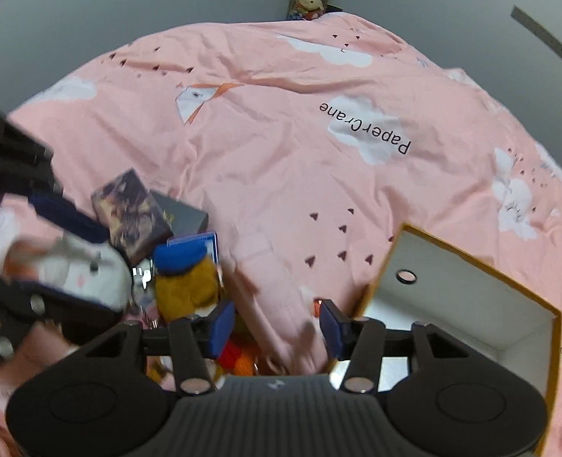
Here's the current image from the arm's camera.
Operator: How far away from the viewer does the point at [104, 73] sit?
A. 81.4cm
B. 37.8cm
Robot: B. 37.8cm
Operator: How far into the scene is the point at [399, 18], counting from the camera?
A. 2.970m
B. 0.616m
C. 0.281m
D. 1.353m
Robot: D. 1.353m
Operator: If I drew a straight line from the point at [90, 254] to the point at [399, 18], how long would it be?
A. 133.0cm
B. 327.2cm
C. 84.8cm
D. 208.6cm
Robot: D. 208.6cm
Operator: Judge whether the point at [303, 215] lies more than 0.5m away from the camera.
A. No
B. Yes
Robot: A. No
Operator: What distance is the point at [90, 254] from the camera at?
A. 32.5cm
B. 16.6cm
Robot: B. 16.6cm
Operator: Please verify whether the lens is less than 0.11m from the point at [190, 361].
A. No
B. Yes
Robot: B. Yes
